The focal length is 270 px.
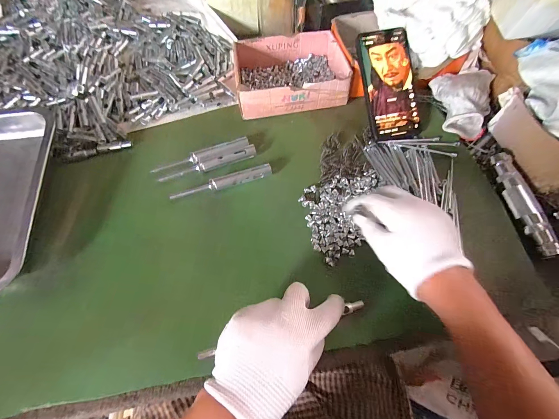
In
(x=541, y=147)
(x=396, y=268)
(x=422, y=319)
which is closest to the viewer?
(x=396, y=268)

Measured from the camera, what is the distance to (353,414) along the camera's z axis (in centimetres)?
36.2

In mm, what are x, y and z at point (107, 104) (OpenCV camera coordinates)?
(-280, -170, 433)

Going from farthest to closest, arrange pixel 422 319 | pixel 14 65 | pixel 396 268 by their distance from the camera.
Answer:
pixel 14 65 > pixel 422 319 > pixel 396 268

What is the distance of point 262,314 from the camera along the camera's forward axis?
24.0 cm

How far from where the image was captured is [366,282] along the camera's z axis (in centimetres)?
31.2

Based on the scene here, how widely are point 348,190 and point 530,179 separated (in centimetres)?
24.0

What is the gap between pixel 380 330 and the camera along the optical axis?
11.73 inches

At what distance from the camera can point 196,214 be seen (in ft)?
1.239

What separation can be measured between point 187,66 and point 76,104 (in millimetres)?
188

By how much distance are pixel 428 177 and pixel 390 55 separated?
18.9 centimetres

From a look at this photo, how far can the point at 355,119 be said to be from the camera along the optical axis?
0.423 metres

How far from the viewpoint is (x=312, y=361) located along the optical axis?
0.781 feet

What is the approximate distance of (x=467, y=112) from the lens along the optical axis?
1.217 ft

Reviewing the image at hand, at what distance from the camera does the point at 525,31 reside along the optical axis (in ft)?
1.067

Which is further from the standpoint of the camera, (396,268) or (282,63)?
(282,63)

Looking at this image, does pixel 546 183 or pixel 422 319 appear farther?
pixel 546 183

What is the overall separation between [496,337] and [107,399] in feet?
1.249

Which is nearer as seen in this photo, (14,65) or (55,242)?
(55,242)

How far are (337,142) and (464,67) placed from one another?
238 mm

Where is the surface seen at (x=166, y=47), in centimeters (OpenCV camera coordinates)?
(-22.1, -31.6, 51.7)

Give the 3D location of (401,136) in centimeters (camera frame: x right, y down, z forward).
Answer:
(18.3, -10.9, 39.7)

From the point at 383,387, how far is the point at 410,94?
426 millimetres
